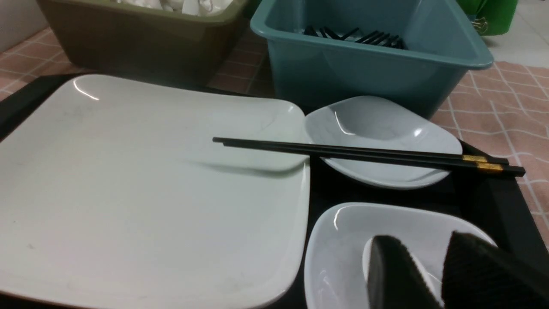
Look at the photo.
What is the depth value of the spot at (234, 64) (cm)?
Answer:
51.0 cm.
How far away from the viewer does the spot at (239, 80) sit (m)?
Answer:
0.479 m.
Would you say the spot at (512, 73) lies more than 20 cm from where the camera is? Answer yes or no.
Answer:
Yes.
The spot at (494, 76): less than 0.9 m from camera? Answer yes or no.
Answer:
Yes.
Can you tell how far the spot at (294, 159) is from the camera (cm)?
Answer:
35.7 cm.
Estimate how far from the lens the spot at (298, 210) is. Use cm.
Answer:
28.4 cm.
